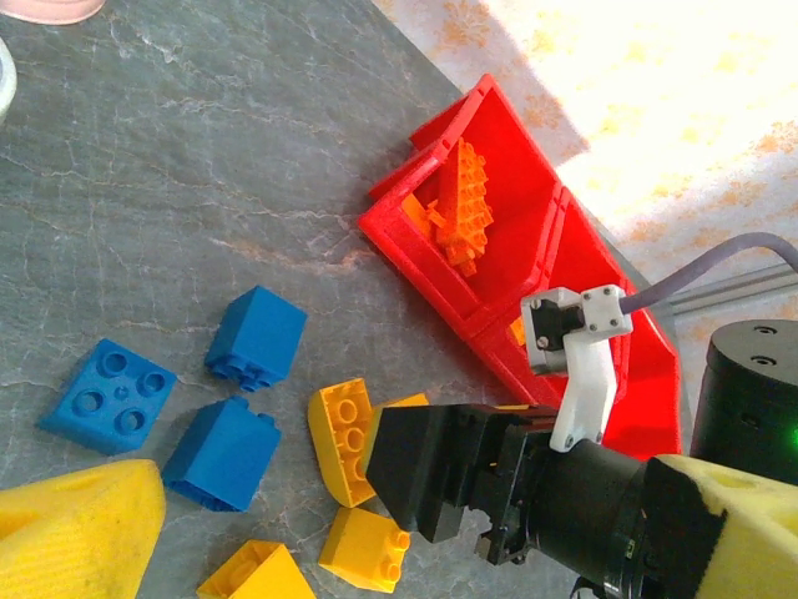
To tow the blue brick near [106, 412] over to the small yellow block near [364, 549], which way should the robot drag it, right or left?
right
After a quarter turn clockwise of the image, which of the blue brick near [106, 412] or the small yellow block near [364, 549] lies closer to the right edge?
the blue brick
Tap the blue brick near [106, 412] on its right side, camera view. Does the blue brick near [106, 412] end up farther or closer, relative to the small yellow block near [364, 549]?
farther
Working up from the photo's lower edge, would the blue brick near [106, 412] be met later than the small yellow block near [364, 549]?
yes
